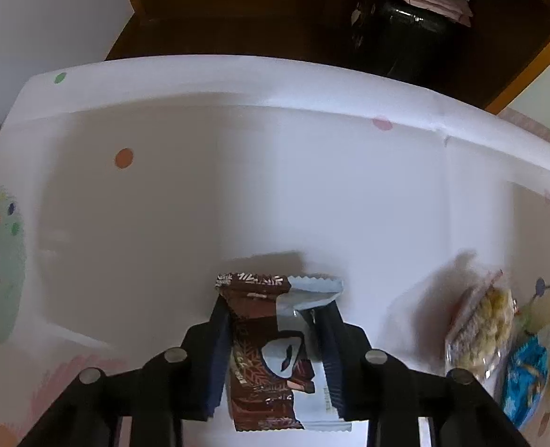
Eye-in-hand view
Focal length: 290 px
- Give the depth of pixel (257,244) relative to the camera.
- 13.6 cm
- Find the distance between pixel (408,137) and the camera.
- 15.1 cm
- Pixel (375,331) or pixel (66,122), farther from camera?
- pixel (66,122)
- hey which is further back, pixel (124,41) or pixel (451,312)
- pixel (124,41)
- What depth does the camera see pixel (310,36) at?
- 99.3 cm
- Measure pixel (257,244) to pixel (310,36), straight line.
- 116.2 cm
